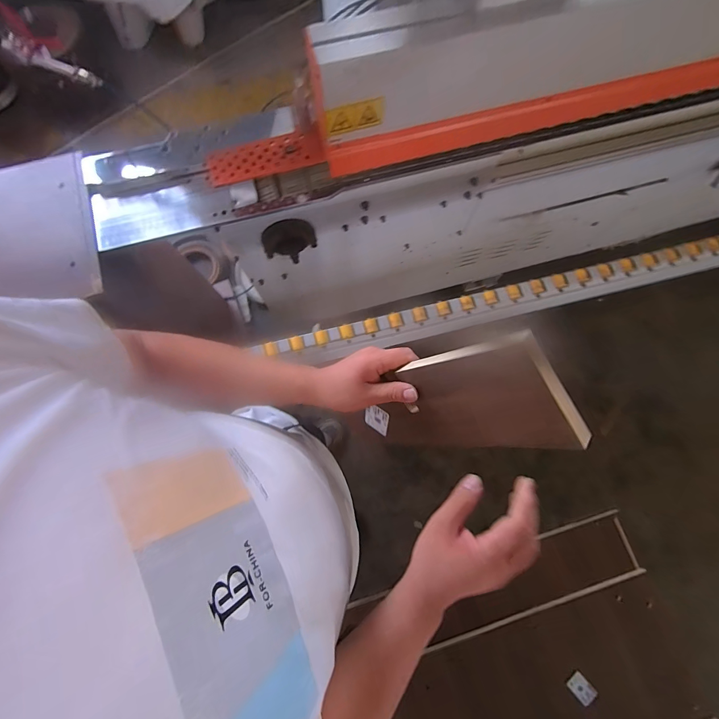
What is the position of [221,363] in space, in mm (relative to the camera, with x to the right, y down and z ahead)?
(-172, 5, 437)

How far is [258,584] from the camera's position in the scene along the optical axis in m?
0.25

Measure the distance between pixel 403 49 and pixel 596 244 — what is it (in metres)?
1.26

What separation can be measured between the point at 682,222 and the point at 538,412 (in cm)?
154.7

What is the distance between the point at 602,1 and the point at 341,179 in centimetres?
49.4

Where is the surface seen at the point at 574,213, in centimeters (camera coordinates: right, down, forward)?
(70.2, -47.6, 113.7)

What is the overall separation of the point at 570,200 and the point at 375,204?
64.1 cm

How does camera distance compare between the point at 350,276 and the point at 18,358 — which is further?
the point at 350,276

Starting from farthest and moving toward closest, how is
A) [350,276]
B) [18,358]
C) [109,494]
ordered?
[350,276] > [18,358] > [109,494]

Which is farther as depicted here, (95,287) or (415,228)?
(415,228)

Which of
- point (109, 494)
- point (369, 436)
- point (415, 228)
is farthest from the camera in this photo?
point (369, 436)

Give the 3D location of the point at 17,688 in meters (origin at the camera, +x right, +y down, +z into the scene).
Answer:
(-0.135, 0.130, 0.138)

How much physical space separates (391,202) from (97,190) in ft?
2.11

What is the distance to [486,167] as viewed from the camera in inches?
32.18

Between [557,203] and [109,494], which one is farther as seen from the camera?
[557,203]

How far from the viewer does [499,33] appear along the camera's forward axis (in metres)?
0.54

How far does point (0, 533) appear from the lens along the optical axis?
16.0cm

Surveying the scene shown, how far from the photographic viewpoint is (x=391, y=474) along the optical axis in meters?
1.38

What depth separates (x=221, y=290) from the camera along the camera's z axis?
161.9cm

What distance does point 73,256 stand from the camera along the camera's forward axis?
28.41 inches

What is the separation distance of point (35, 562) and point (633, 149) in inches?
51.55

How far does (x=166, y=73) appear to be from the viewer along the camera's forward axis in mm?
1929

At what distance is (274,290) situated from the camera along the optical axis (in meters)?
1.09
